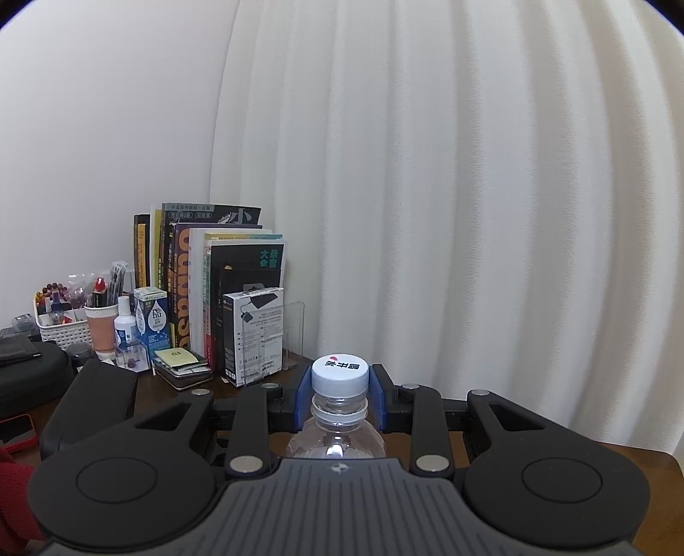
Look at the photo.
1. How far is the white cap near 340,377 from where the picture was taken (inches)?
roughly 5.0 inches
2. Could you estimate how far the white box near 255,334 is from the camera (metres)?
roughly 0.488 metres
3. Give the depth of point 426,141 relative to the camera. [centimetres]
roughly 47.2 centimetres
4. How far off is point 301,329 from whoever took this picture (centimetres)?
roughly 57.1 centimetres
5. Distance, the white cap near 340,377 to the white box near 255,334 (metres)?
roughly 0.386 metres
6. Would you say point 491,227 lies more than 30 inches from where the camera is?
no
